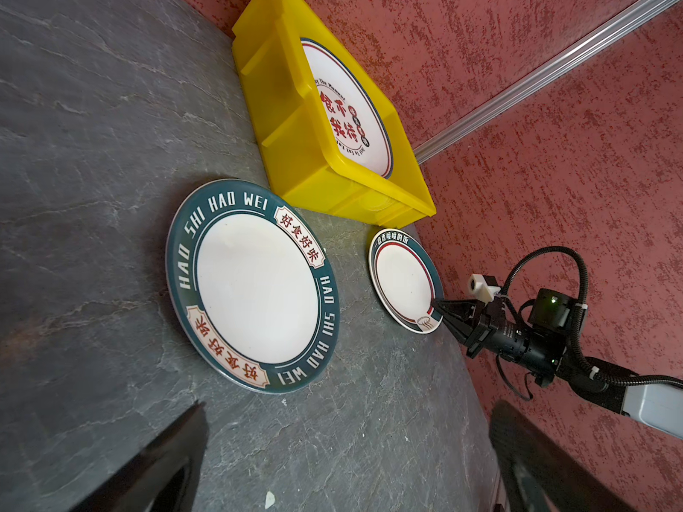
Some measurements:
How far apart are the jaw tips and the top plate located at x=251, y=278?
[1] 0.186 m [2] 0.870 m [3] 0.086 m [4] 0.402 m
[1]
